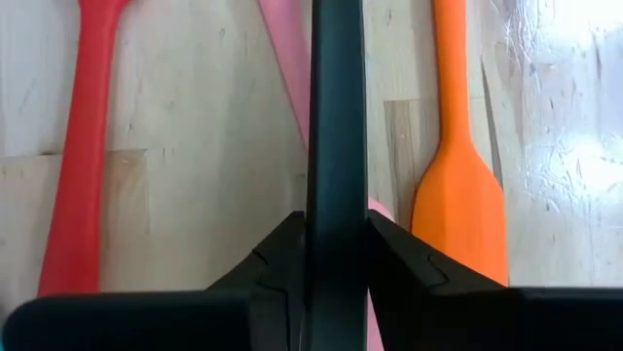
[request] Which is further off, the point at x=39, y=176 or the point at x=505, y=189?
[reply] The point at x=505, y=189.
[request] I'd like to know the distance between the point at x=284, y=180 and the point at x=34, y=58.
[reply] Approximately 9.4 cm.
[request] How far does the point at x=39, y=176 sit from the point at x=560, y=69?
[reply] Approximately 20.5 cm.
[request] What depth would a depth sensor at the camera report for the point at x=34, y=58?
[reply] Approximately 10.6 cm.
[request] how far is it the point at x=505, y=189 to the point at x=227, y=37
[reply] Approximately 12.4 cm.
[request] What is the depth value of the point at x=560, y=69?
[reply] Approximately 13.4 cm.
